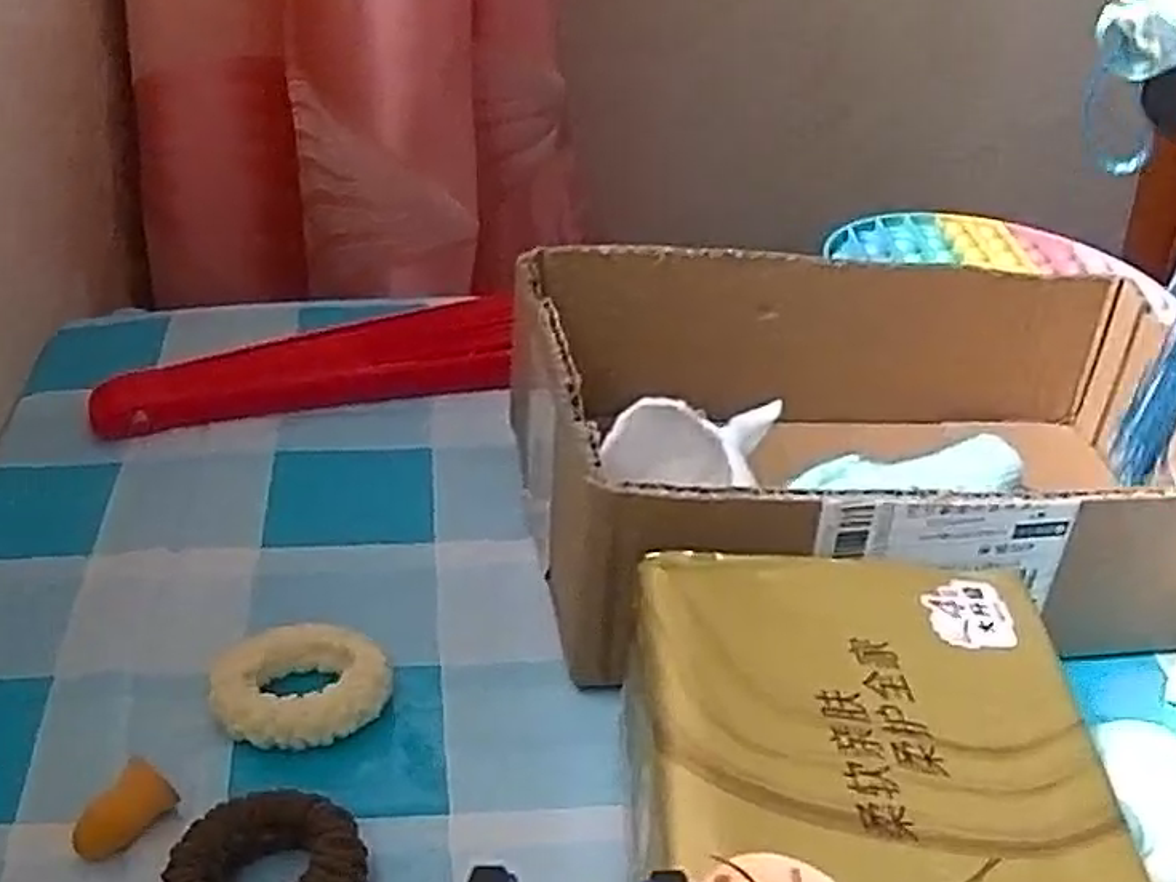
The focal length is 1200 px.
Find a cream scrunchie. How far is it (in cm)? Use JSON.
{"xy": [271, 721], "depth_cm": 29.6}
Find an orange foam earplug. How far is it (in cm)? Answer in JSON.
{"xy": [136, 799], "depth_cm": 26.9}
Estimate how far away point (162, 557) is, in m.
0.361
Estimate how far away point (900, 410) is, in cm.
42.9
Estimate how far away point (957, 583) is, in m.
0.269
